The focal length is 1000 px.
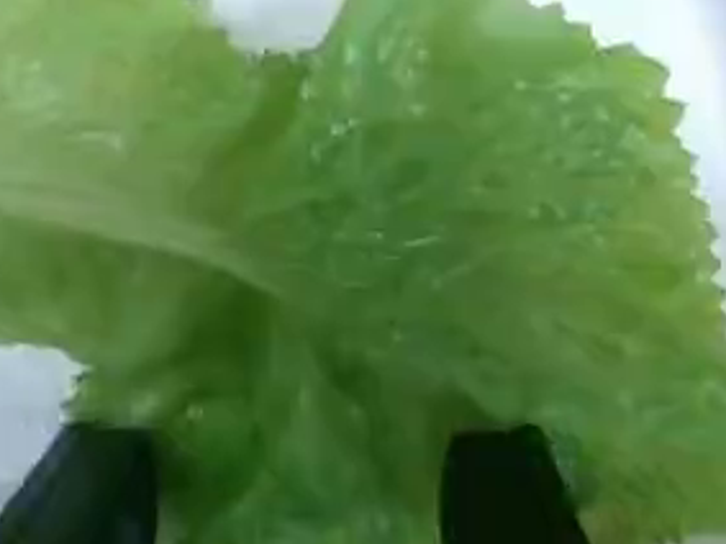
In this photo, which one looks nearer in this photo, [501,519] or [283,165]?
[501,519]

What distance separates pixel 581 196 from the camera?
0.148 m

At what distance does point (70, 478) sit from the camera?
129 millimetres

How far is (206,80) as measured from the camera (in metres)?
0.143

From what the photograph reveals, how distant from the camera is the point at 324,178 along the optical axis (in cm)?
14.6

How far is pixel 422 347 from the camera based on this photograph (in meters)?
0.146

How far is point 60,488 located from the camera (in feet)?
0.414

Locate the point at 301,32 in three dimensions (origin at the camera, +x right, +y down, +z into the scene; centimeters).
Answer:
(-1.0, -3.7, 15.0)

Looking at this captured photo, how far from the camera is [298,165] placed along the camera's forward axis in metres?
0.146

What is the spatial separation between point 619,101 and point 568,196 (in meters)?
0.017

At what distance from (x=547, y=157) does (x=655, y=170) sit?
0.018 meters

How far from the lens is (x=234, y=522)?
0.507ft

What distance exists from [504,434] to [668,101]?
2.24 inches

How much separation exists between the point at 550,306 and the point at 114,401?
68 millimetres

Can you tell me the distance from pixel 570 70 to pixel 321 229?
4.5 cm

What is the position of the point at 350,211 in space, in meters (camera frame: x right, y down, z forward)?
(-0.002, -0.009, 0.146)

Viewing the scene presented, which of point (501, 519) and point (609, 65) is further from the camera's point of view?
point (609, 65)

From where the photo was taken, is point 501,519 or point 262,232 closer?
point 501,519

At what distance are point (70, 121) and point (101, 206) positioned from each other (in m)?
0.013

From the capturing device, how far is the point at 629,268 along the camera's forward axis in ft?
0.491

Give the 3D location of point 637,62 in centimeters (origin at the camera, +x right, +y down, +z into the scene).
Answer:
(4.2, -3.2, 14.9)
